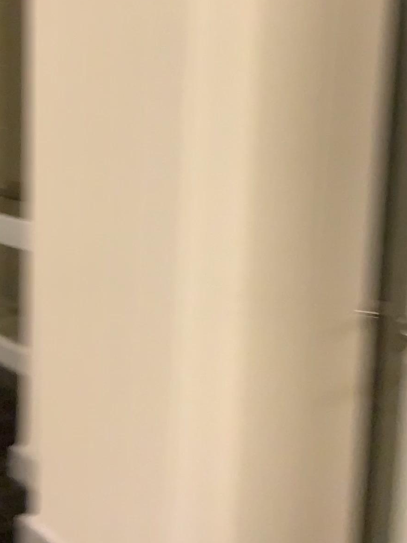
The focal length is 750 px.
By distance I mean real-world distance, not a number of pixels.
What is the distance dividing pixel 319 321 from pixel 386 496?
46 centimetres

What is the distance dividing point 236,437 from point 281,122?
0.86 m

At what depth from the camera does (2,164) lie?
179 inches

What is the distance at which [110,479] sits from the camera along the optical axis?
7.12ft

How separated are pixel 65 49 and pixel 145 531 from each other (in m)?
1.36

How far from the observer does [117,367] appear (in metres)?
2.08

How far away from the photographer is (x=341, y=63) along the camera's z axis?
171 centimetres

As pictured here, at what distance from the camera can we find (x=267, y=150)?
1903 mm

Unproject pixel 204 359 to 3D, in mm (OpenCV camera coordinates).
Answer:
(3, 226, 1940)

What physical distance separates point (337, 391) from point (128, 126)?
851 millimetres

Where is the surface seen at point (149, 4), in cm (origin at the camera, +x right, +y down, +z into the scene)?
(-14, -67, 182)

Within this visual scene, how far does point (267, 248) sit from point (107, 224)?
0.45 metres

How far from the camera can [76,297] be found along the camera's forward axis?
2.18 meters

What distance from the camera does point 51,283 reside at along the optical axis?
88.6 inches

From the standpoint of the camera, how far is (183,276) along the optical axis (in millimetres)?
1863

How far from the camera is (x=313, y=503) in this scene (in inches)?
75.8

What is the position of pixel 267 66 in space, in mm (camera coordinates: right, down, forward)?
(163, -517, 1864)
